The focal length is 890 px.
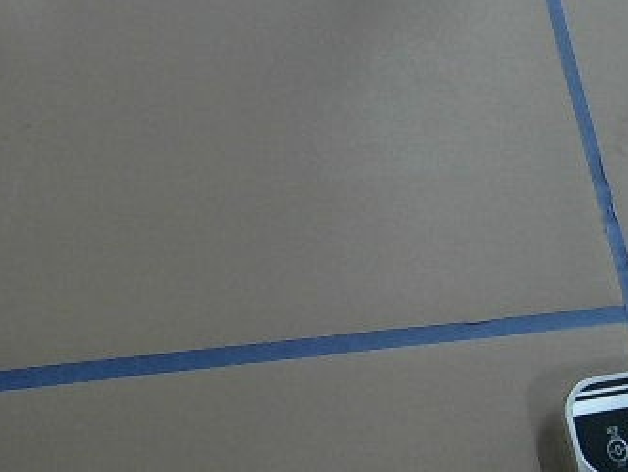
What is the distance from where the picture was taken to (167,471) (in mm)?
420

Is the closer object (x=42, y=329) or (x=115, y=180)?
(x=42, y=329)

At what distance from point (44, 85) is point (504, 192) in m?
0.260

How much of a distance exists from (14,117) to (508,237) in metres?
0.276

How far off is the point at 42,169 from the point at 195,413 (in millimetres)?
148

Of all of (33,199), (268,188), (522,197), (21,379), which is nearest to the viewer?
(21,379)

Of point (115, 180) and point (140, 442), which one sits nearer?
point (140, 442)

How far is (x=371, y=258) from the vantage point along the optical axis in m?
0.482

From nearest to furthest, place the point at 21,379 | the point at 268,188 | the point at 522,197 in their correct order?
the point at 21,379 → the point at 268,188 → the point at 522,197

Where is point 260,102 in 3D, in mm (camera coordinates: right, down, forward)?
(-30, -74, 499)

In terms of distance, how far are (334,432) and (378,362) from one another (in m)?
0.045

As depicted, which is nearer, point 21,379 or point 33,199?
point 21,379

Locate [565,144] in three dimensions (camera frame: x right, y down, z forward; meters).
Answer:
(0.148, -0.054, 0.535)

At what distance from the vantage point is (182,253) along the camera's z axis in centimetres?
45.9

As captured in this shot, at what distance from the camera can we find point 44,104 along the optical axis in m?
0.470

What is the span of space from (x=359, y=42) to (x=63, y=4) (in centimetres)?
16.7

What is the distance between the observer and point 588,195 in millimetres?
527

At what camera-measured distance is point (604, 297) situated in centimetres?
50.6

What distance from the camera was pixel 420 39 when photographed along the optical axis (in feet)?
1.761

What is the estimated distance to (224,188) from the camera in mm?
477

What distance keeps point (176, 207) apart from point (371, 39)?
0.157 meters

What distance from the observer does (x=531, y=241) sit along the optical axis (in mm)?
508

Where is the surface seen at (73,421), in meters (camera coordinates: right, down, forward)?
(-0.115, 0.089, 0.418)
